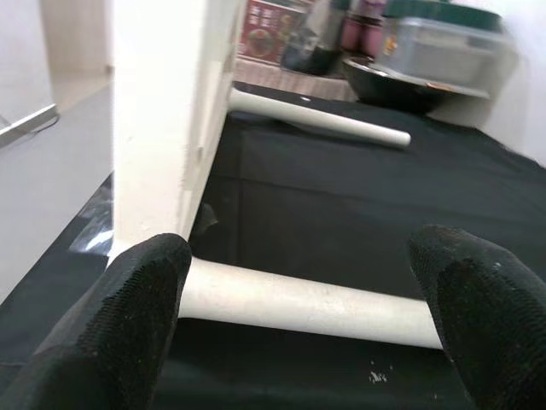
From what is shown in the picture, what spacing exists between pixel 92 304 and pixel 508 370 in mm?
78

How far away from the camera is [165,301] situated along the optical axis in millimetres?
81

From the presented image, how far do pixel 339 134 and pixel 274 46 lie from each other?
2.270ft

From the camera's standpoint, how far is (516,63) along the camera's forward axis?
2.916 ft

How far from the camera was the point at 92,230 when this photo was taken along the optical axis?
0.290 meters

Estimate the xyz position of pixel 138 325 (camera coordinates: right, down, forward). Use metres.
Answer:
(-0.027, 0.024, 0.068)

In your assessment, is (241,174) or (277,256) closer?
(277,256)

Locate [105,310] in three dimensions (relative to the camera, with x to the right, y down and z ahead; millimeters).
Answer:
(-31, 19, 63)

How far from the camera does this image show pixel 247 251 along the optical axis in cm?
30.8

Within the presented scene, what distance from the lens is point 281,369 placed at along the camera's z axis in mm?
219

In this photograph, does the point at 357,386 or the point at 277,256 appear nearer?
the point at 357,386

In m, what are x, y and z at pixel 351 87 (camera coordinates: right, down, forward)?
(0.234, -0.364, 1.075)

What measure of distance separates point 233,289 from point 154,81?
12.0 cm

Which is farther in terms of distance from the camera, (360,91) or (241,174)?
(360,91)

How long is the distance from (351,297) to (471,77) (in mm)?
931

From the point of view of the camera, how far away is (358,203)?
428mm

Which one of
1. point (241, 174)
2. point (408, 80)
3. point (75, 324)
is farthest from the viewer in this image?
point (408, 80)

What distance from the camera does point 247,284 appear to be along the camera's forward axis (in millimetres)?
207

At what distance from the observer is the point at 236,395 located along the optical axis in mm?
201

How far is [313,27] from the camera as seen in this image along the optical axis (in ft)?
3.802

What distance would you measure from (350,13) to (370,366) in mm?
1244

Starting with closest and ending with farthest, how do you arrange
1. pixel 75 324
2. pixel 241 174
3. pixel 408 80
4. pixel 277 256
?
1. pixel 75 324
2. pixel 277 256
3. pixel 241 174
4. pixel 408 80

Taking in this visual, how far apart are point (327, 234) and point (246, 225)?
0.082 m
